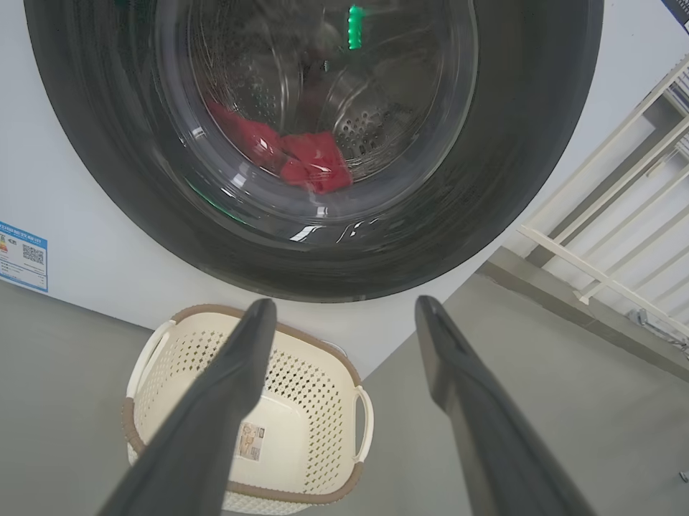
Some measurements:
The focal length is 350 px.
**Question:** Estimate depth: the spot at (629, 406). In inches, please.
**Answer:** 48.5

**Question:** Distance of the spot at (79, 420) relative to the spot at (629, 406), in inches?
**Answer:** 62.9

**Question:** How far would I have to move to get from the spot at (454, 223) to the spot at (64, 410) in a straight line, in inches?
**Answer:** 21.3

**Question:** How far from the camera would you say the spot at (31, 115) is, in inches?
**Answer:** 14.2

